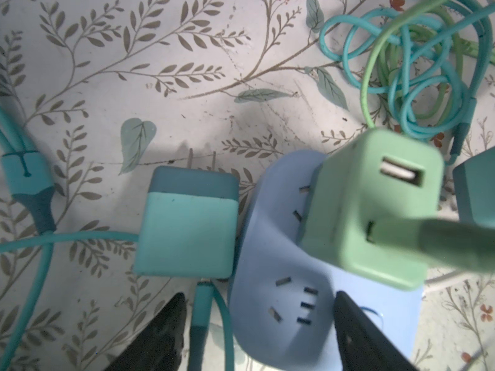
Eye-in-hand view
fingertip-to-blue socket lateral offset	Right by 12 millimeters
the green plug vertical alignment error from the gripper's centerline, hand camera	Up by 55 millimeters
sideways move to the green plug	Right by 29 millimeters
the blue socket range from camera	95 millimeters
